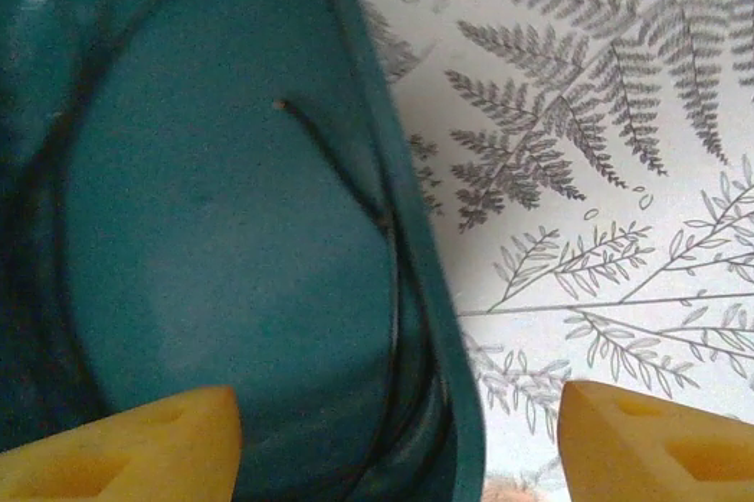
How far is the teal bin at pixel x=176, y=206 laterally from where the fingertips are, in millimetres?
Left 80 millimetres
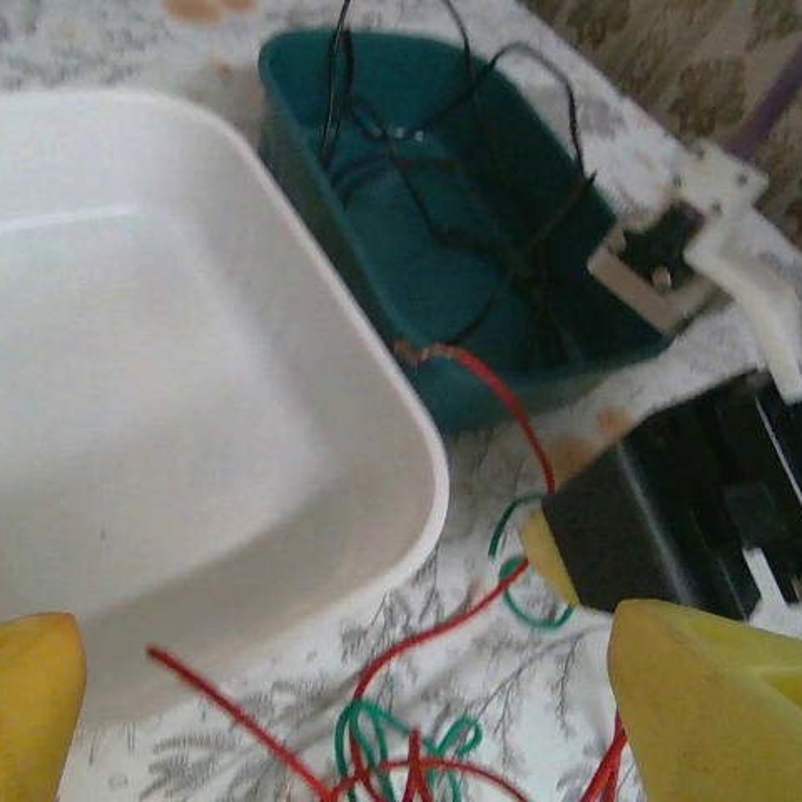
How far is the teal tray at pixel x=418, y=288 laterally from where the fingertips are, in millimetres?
Right 45 millimetres
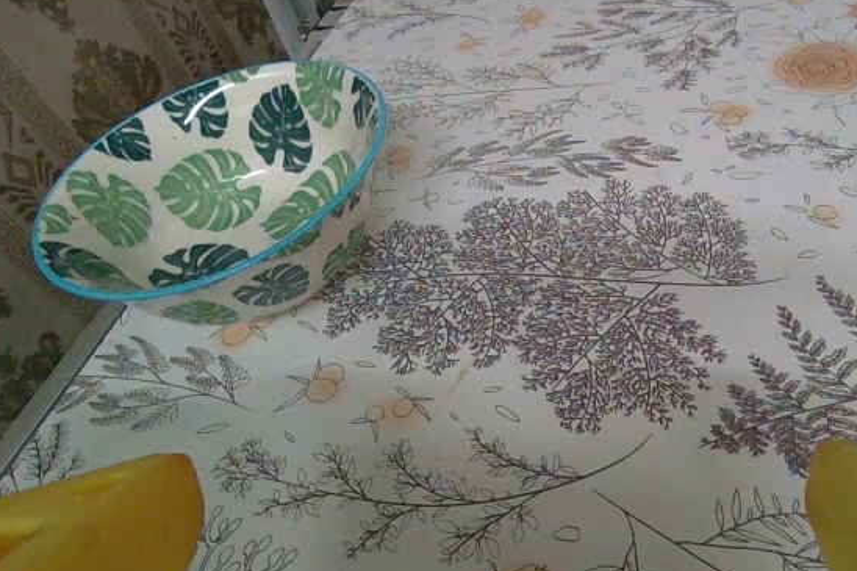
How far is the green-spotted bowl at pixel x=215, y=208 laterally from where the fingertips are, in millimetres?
Left 115 millimetres
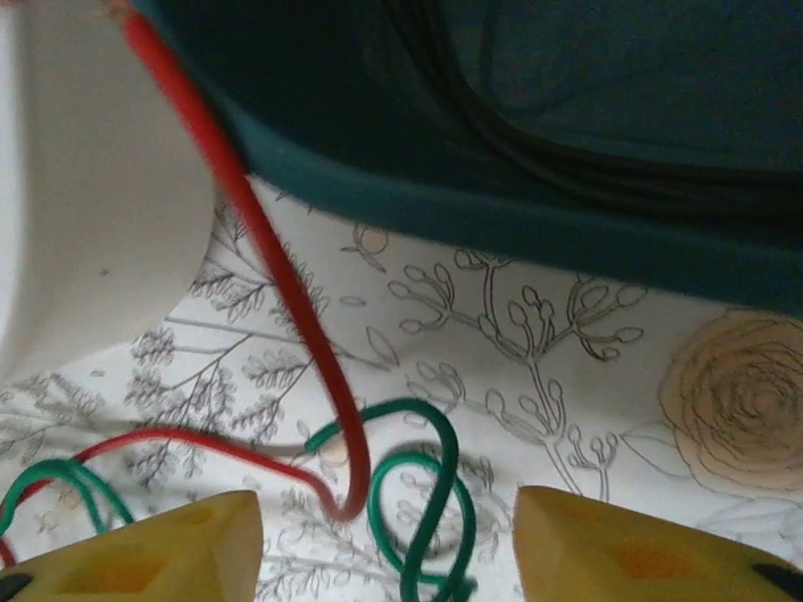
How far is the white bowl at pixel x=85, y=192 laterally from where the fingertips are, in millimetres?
Left 48 millimetres
